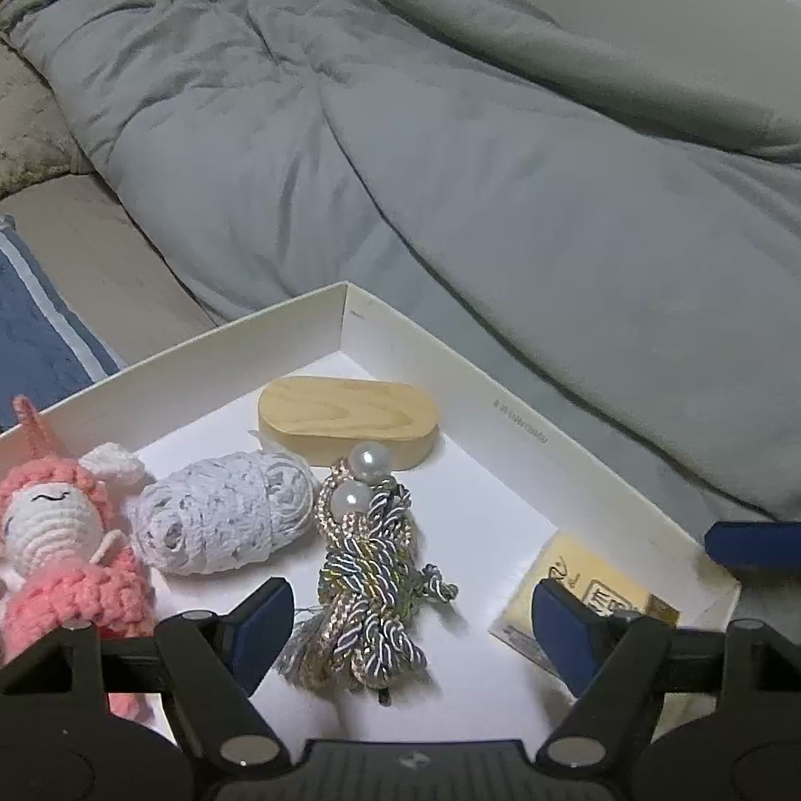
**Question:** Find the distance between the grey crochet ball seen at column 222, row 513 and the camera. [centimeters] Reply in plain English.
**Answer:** In this image, the depth of the grey crochet ball seen at column 222, row 513 is roughly 20.6 cm.

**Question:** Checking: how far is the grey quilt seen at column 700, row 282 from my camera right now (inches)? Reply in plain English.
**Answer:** The depth of the grey quilt seen at column 700, row 282 is 9.3 in.

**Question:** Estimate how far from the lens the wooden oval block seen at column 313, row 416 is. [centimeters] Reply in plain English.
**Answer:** The distance from the camera to the wooden oval block seen at column 313, row 416 is 26.8 cm.

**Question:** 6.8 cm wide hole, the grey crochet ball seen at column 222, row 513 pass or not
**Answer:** yes

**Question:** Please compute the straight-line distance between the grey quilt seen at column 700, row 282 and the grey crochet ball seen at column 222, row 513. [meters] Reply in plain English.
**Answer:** The grey quilt seen at column 700, row 282 and the grey crochet ball seen at column 222, row 513 sit about 0.243 m from each other.

